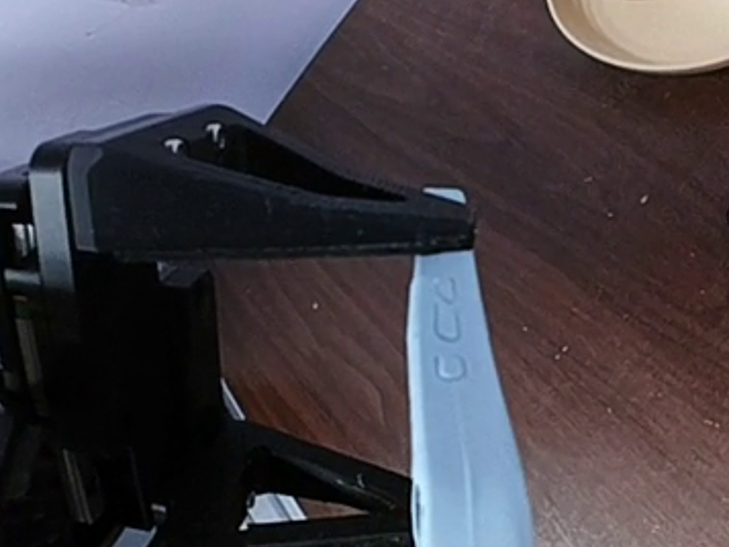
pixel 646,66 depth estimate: 355 millimeters.
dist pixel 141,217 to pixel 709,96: 336 millimeters.
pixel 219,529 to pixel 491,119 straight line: 355 millimeters.
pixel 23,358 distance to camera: 142 millimeters.
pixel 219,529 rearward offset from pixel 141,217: 37 millimeters.
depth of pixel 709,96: 348 millimeters.
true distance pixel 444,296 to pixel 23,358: 96 millimeters.
